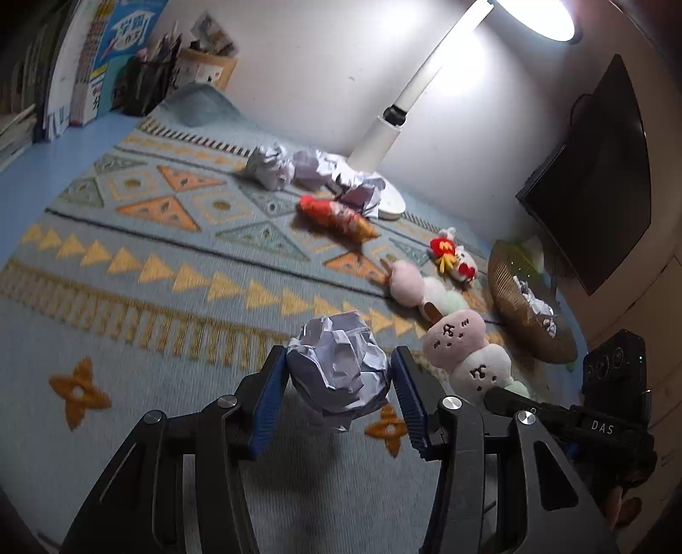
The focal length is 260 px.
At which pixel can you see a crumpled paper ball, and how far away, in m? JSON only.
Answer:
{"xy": [339, 369], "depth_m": 0.105}

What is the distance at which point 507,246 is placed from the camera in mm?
433

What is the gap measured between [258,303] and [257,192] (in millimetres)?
143

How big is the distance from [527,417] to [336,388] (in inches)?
2.99

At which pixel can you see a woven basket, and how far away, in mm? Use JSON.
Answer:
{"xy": [518, 315], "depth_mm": 300}

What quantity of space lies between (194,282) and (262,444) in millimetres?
128

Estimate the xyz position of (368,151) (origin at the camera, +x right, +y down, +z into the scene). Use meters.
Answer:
(0.049, -0.209, 0.374)

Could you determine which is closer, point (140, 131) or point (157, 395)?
point (157, 395)

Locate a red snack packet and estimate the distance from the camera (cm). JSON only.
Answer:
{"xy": [337, 215], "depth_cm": 25.6}

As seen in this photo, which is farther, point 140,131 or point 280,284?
point 140,131

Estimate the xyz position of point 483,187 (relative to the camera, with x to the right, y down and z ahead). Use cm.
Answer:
(34.0, -22.7, 51.6)

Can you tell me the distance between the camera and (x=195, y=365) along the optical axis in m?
0.128

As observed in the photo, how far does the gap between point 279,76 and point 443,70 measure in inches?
11.18

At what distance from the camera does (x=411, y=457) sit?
0.500ft

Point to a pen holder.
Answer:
[143, 88]

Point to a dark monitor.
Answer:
(597, 171)

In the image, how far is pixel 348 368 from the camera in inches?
4.14

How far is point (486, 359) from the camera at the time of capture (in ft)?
0.546

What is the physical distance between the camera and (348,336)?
0.376 feet

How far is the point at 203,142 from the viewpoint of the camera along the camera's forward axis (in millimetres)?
278

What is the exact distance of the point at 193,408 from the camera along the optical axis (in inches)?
4.44

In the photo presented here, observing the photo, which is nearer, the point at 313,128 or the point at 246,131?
the point at 246,131
